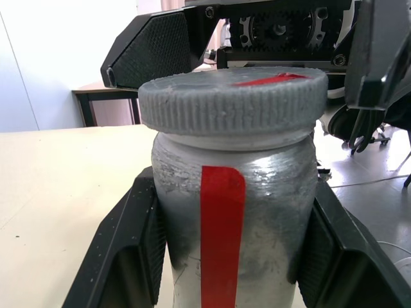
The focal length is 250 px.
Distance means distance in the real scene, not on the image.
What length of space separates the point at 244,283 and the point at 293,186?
0.030 meters

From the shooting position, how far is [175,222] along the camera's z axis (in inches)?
2.66

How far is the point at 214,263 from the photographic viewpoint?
0.066 m

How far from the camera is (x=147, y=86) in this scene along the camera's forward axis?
0.208ft

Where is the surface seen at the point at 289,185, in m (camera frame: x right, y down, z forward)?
(0.019, 0.008, 0.060)

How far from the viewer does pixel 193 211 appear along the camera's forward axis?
6.2cm

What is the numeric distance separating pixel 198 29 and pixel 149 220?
9.0 centimetres

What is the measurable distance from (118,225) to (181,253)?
0.064 ft

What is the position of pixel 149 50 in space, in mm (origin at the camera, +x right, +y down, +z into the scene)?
(-22, -38, 94)

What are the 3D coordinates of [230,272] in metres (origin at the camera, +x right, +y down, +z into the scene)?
(0.006, 0.031, 0.067)

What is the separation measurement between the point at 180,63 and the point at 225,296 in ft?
0.305

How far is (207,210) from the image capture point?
6.1 cm

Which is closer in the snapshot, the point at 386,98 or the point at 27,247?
the point at 386,98

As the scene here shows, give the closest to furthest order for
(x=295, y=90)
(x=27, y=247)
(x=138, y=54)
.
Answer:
1. (x=295, y=90)
2. (x=138, y=54)
3. (x=27, y=247)

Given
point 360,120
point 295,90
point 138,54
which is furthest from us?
point 360,120

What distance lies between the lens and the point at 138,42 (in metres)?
0.088

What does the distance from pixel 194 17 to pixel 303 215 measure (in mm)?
94

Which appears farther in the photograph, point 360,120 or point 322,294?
point 360,120

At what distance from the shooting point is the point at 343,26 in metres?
0.109

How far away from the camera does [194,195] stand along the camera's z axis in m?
0.061

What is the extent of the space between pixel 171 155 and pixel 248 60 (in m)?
0.091

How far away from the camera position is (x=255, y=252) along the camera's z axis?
0.064 metres

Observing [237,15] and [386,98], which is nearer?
[386,98]
